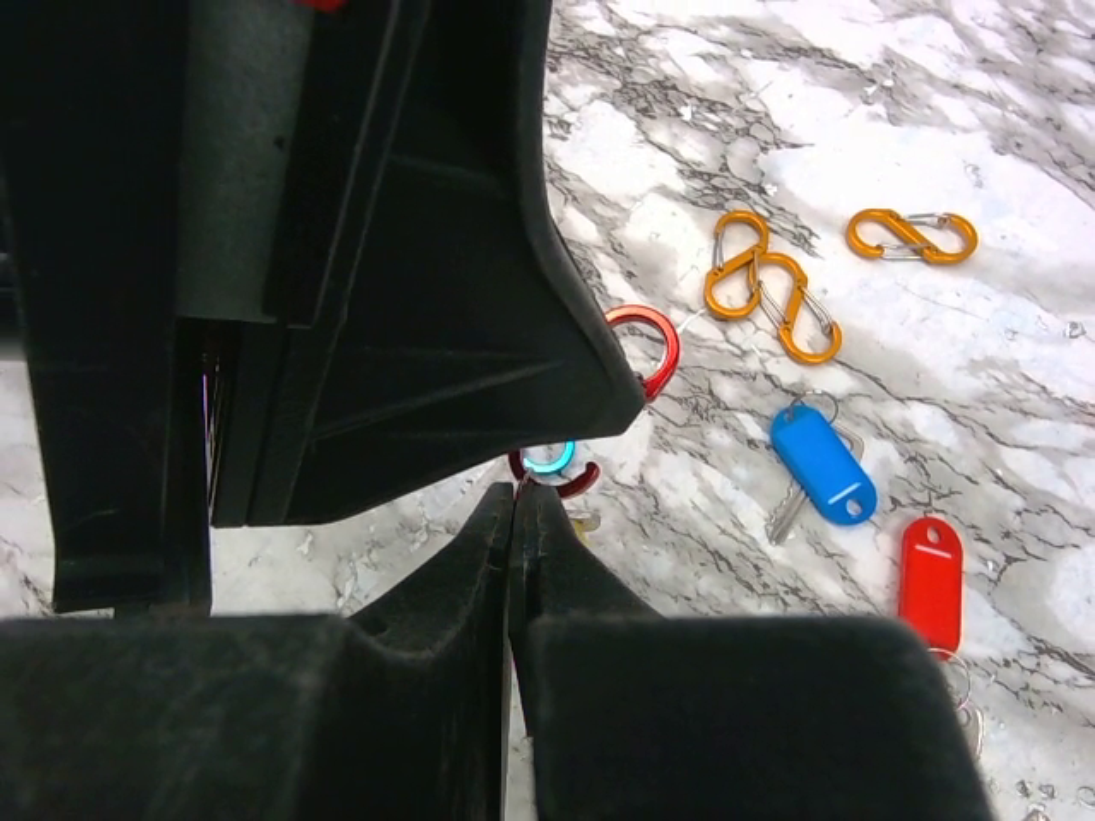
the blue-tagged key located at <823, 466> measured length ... 0.048 m.
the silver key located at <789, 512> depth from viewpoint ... 0.243 m.
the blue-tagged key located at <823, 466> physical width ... 0.022 m.
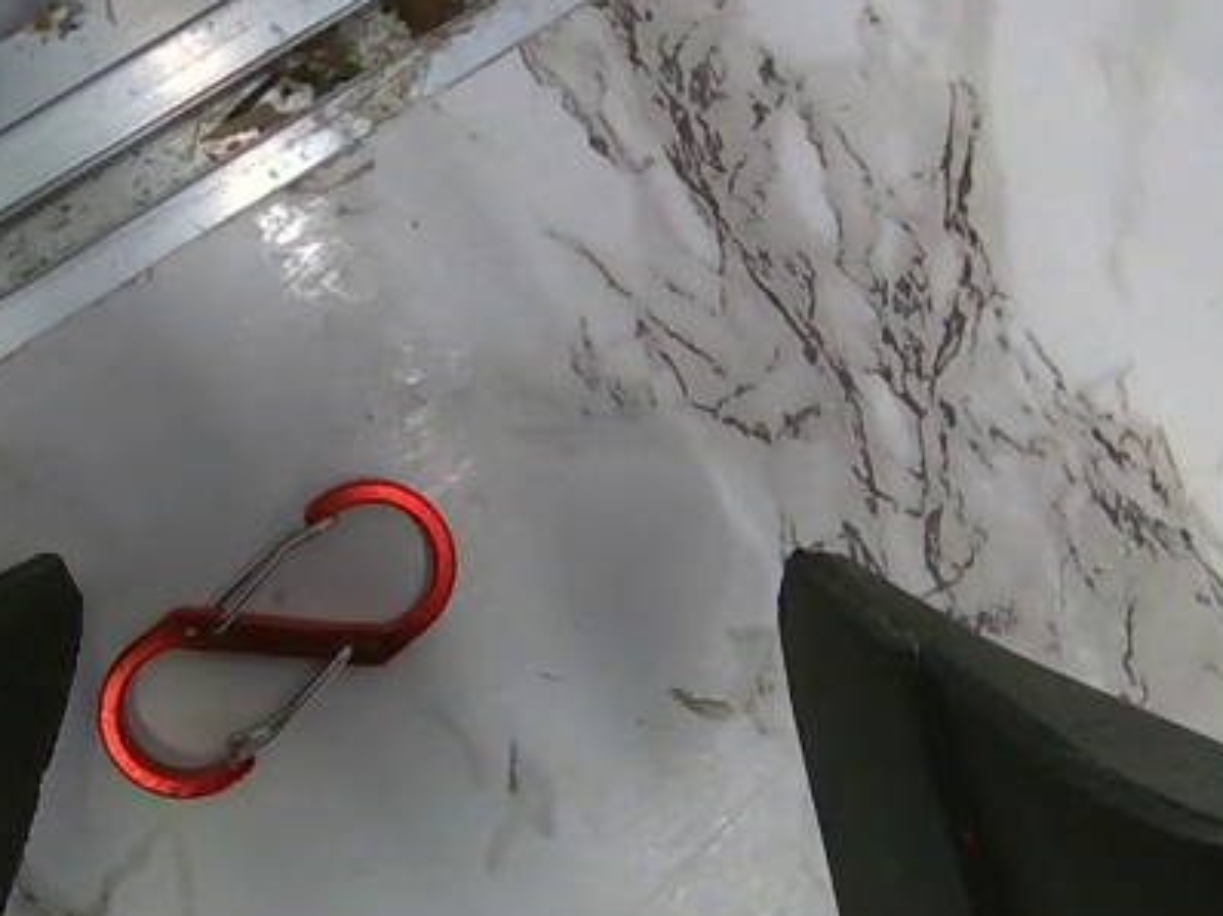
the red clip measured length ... 0.051 m.
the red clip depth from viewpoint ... 0.153 m.
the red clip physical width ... 0.018 m.
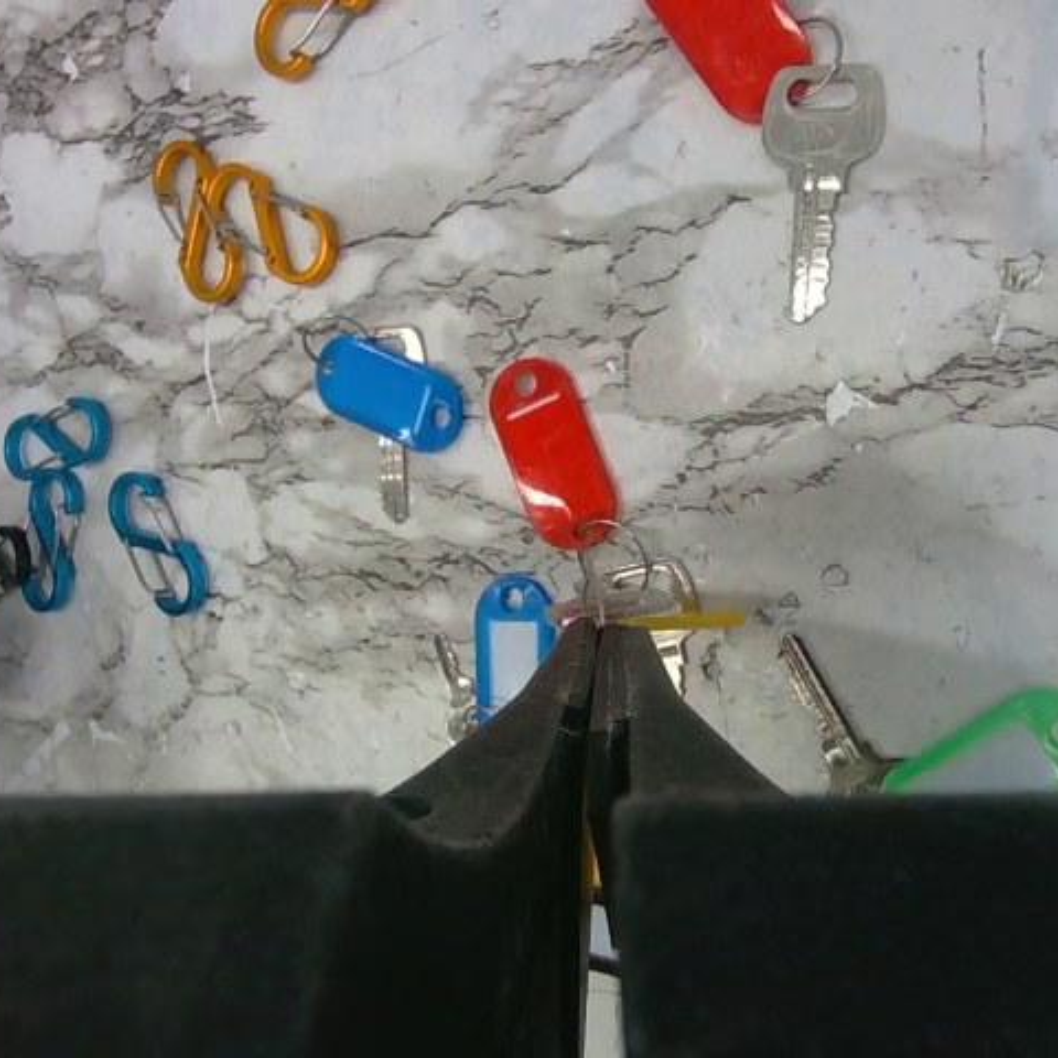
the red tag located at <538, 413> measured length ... 0.048 m.
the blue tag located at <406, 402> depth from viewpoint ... 0.228 m.
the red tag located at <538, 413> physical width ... 0.022 m.
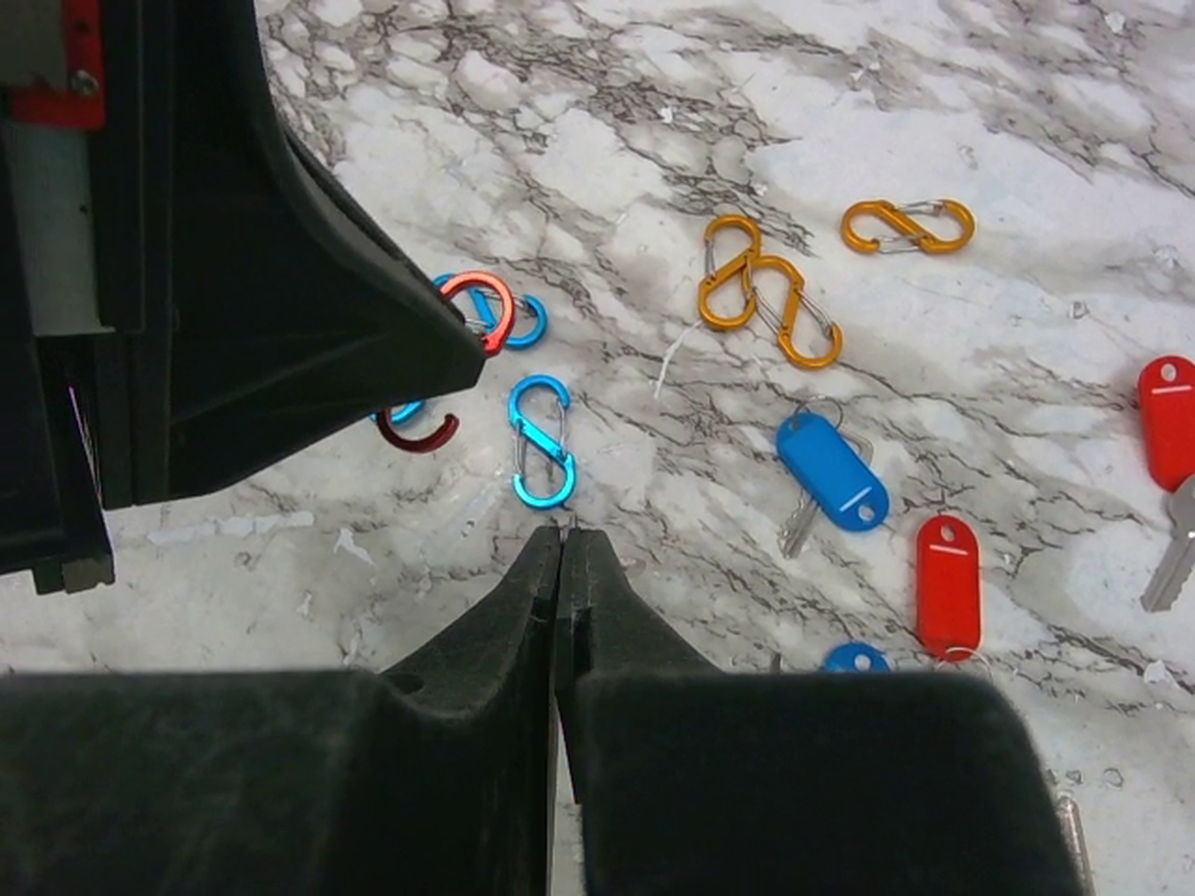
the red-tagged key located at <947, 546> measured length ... 0.048 m.
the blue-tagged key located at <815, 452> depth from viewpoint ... 0.260 m.
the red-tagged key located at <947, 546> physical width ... 0.021 m.
